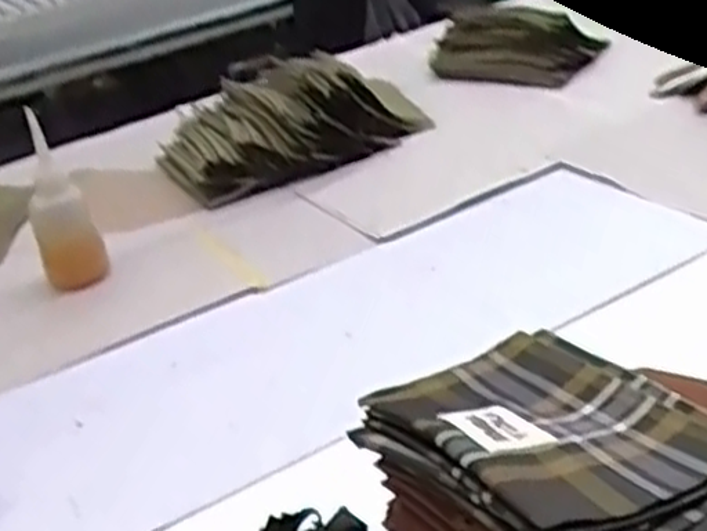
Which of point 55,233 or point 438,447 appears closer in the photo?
point 438,447

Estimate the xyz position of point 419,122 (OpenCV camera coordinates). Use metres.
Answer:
(0.080, -0.174, 1.159)

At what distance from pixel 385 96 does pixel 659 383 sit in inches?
28.13

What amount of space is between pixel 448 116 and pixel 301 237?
30.6 cm

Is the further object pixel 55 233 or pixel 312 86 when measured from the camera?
pixel 312 86

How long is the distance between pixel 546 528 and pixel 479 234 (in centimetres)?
54.1

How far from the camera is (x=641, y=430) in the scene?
1.634 feet

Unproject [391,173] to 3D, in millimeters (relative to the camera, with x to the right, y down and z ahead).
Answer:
(42, -103, 1065)

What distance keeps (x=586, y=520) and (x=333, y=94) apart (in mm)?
736

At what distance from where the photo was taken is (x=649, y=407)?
0.505 meters

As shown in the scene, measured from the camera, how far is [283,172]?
3.435 feet

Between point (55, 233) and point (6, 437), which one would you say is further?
point (55, 233)

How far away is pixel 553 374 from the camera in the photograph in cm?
56.9

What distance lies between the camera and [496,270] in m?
0.899

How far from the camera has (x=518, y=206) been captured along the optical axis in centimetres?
95.0

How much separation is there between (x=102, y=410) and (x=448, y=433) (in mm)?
382

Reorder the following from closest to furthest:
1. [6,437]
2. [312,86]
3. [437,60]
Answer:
[6,437], [312,86], [437,60]

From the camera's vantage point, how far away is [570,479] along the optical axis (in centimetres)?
45.2

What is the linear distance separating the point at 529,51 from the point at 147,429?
0.744m

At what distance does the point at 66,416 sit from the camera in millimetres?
775

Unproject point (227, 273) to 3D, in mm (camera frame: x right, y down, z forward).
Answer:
(-123, 7, 927)

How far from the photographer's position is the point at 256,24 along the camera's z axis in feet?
7.297

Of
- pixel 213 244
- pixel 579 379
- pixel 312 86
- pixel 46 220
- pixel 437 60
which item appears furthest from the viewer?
pixel 437 60
